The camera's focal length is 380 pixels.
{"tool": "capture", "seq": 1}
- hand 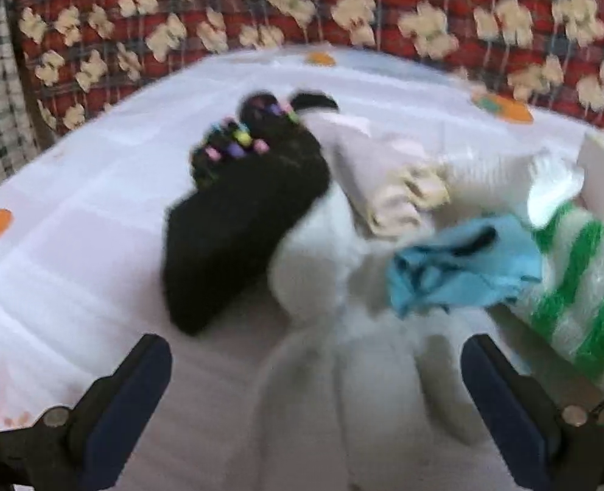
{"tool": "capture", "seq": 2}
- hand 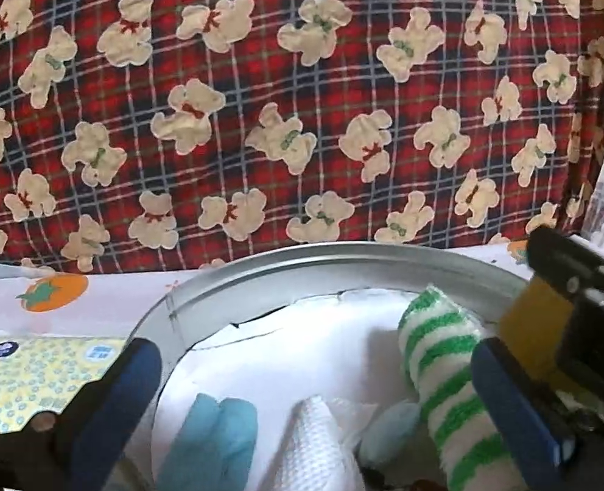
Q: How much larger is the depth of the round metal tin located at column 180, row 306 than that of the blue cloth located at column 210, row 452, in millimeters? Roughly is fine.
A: About 85 millimetres
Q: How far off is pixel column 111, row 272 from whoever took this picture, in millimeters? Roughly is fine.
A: About 407 millimetres
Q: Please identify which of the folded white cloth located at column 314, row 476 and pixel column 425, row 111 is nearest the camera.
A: The folded white cloth located at column 314, row 476
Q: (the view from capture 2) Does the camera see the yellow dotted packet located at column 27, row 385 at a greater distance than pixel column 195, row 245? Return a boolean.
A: False
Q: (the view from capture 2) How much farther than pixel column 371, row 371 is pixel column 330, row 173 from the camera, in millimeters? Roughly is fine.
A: About 143 millimetres
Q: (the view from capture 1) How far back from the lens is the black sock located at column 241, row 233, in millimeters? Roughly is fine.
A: About 151 millimetres
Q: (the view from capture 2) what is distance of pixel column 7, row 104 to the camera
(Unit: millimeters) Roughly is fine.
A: About 288 millimetres
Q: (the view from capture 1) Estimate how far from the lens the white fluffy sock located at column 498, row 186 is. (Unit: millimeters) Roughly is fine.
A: About 148 millimetres
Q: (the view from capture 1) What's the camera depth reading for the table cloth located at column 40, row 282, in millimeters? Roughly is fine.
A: About 175 millimetres
